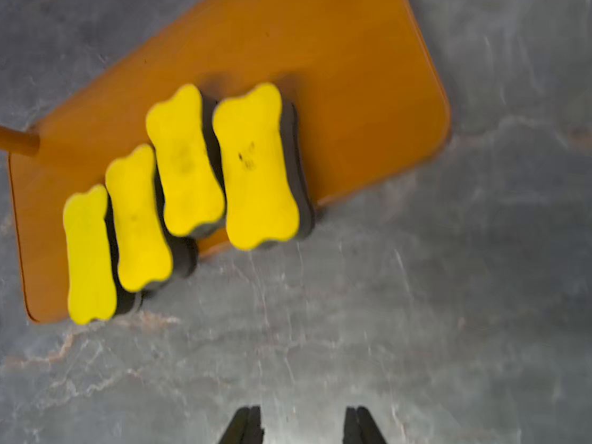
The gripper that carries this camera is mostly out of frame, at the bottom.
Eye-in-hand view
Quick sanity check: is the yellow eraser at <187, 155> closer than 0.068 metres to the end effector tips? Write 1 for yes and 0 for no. 0
